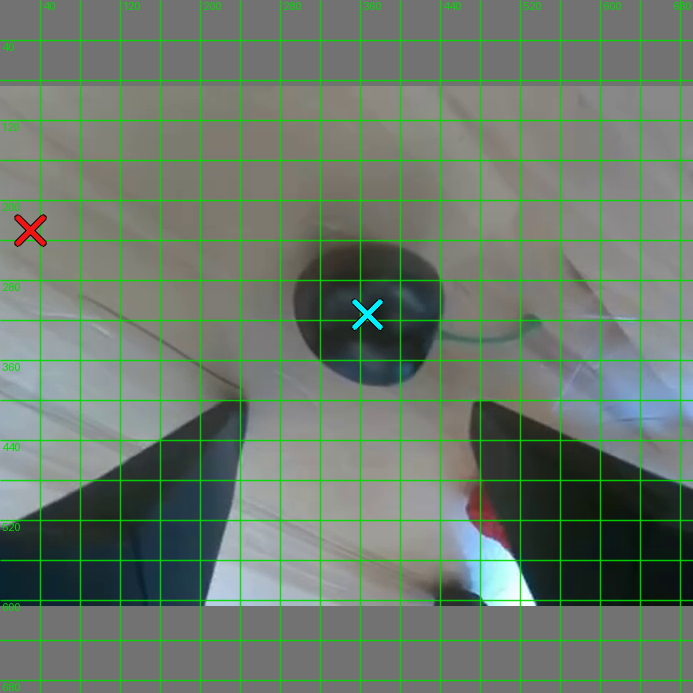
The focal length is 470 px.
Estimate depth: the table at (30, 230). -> about 8.1 cm
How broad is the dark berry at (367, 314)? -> about 2.9 cm
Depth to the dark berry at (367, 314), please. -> about 8.5 cm
